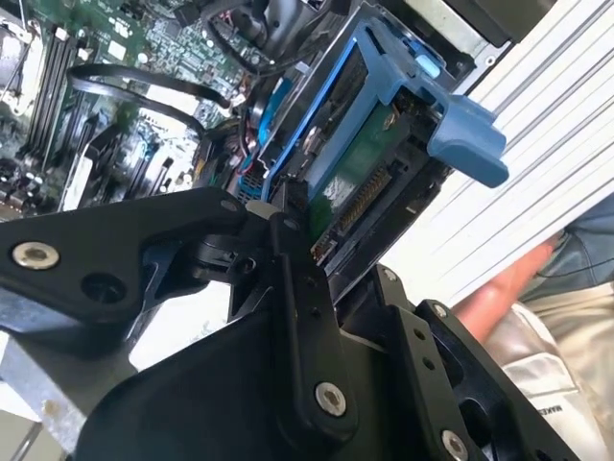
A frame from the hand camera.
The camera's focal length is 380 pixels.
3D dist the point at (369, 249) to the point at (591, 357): 0.702 meters
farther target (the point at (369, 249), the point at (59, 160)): the point at (59, 160)
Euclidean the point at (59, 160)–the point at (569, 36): 0.505 meters
